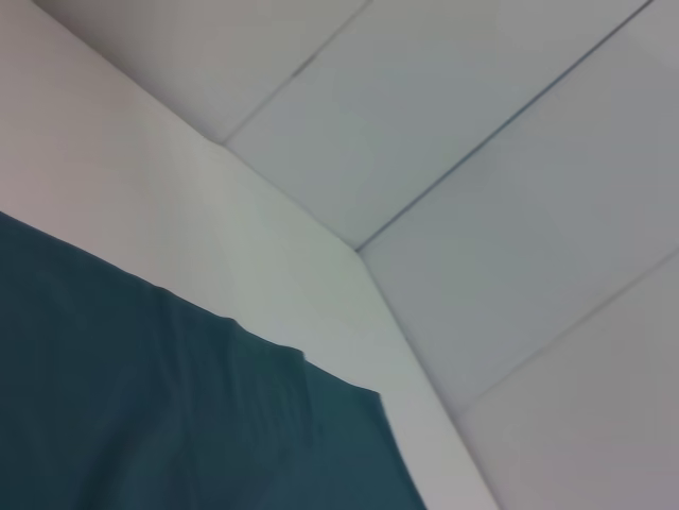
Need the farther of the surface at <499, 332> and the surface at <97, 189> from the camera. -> The surface at <499, 332>.
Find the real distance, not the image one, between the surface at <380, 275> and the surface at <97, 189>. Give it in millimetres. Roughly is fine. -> 704 mm.
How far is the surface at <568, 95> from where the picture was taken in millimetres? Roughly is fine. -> 1135 mm.
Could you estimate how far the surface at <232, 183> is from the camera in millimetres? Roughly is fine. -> 928 mm.
